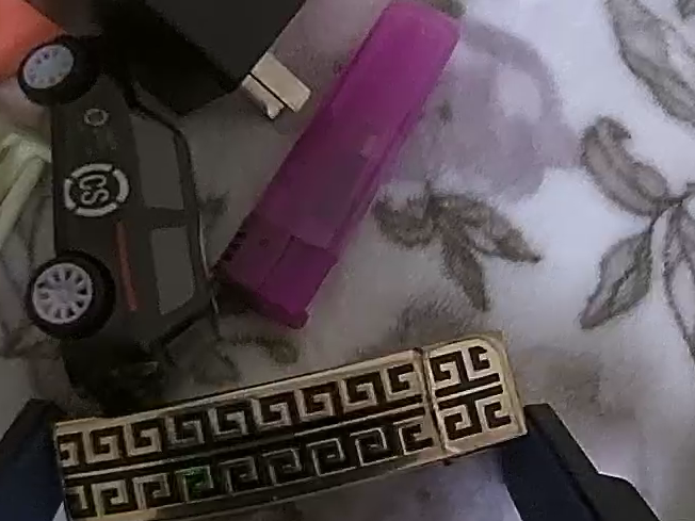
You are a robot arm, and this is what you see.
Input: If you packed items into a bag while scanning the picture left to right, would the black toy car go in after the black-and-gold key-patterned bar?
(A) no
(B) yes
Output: A
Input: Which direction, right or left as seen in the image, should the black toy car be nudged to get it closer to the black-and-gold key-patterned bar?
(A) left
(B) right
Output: B
